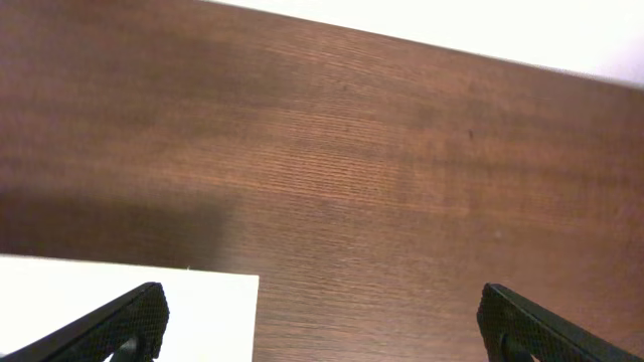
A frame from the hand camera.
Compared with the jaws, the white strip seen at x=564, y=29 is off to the right.
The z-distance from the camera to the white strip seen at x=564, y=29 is 0.252 metres.
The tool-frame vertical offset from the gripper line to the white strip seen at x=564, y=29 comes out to 0.073 metres up.
